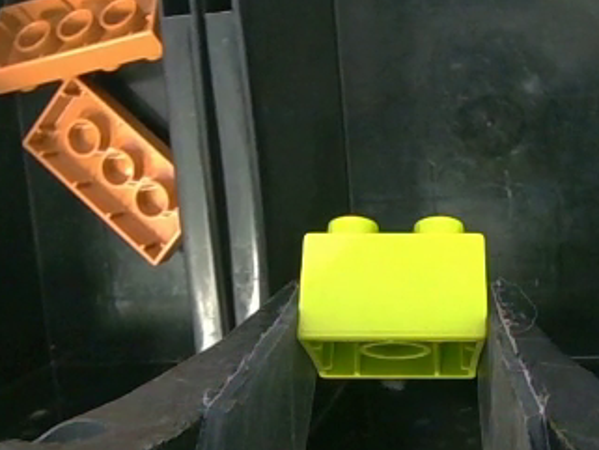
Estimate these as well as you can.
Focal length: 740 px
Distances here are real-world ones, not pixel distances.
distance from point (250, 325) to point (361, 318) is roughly one inch
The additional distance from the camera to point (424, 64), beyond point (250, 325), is four inches.
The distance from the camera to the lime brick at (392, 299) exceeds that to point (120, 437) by two inches.
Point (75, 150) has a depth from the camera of ten inches.
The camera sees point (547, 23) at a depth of nine inches.
